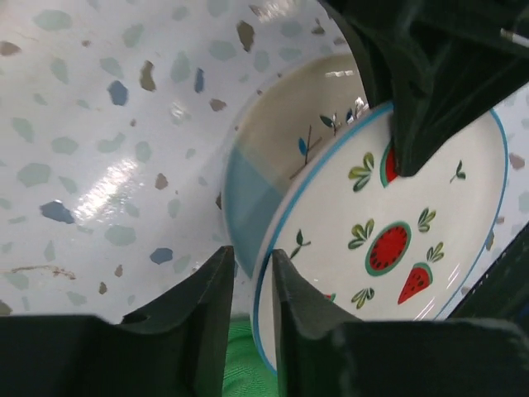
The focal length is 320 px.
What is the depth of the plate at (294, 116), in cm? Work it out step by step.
True size ≈ 15.1 cm
Edges: (226, 223), (339, 55)
Size in pixels = √((339 − 226)² + (223 − 55)²) = 202 px
Distance from the camera = focal length × true size / size in pixels = 320 × 15.1 / 202 = 23.9 cm
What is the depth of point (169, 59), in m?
0.216
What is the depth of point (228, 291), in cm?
13.7
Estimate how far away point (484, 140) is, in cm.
18.8
